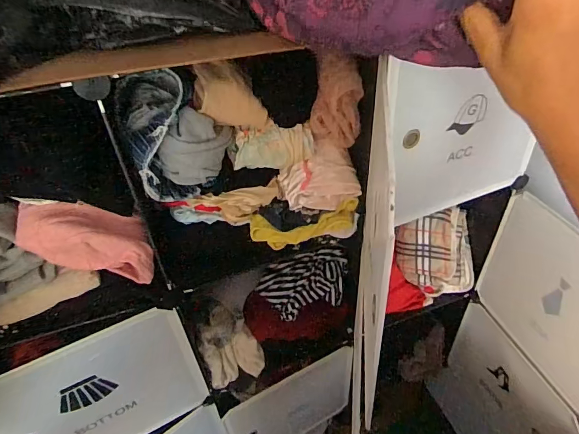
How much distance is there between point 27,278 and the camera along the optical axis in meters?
0.525

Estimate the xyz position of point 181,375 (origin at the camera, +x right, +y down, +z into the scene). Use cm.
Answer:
(-21.6, 31.5, 76.1)

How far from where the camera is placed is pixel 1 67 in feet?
1.128

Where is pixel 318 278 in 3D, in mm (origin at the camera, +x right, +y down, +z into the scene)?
(65, 139, 865)

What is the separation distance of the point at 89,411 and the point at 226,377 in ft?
0.934

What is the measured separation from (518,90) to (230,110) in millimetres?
366

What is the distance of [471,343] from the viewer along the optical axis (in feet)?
3.565

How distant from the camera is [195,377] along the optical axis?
2.571 ft

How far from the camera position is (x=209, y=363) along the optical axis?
2.728ft

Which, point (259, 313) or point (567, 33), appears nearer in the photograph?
point (567, 33)

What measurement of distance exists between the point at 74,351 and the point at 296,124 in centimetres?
48.9

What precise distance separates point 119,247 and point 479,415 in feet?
3.564

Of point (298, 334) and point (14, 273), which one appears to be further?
point (298, 334)

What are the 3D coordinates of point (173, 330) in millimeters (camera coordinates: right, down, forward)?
(-206, 202, 680)

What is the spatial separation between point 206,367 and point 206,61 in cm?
60.5

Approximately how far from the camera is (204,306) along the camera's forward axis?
2.543ft

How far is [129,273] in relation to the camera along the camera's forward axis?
1.846ft

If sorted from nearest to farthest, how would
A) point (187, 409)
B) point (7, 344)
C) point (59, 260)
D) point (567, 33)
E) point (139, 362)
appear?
1. point (567, 33)
2. point (59, 260)
3. point (7, 344)
4. point (139, 362)
5. point (187, 409)

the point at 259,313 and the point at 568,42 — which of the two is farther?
the point at 259,313

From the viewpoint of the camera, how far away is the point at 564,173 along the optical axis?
12.17 inches

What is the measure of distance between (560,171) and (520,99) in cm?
7.0

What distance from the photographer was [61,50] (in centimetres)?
38.9

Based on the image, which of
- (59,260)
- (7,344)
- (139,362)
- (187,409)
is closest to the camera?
(59,260)
